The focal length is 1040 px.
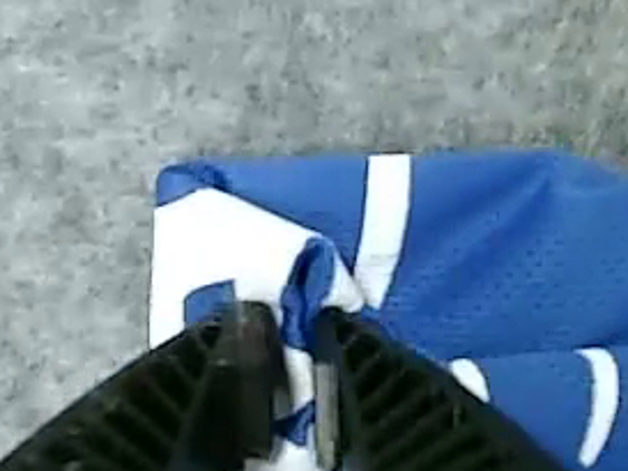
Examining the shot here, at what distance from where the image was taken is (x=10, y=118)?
123 millimetres

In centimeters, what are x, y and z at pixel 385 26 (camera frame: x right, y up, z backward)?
(0.9, 2.5, -12.4)

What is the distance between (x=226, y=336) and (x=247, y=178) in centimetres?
1.9

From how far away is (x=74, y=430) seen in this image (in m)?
0.10

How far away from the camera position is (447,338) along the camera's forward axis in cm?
12.2

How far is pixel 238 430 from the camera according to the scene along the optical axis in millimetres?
118

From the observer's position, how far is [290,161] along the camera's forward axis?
4.82 inches

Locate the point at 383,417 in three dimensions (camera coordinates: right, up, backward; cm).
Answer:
(0.7, -1.8, -10.6)

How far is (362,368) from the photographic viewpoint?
0.11 metres

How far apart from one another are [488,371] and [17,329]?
2.19 inches

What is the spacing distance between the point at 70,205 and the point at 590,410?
0.06 m

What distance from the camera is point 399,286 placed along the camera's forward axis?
12.2 cm

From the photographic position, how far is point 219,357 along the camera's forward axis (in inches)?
4.53

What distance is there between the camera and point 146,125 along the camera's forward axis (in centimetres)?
12.4

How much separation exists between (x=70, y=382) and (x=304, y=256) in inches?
1.28

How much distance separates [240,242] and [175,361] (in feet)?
0.05

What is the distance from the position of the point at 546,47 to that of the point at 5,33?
0.07 metres

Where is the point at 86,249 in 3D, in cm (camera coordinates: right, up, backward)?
(-2.7, -0.2, -12.5)
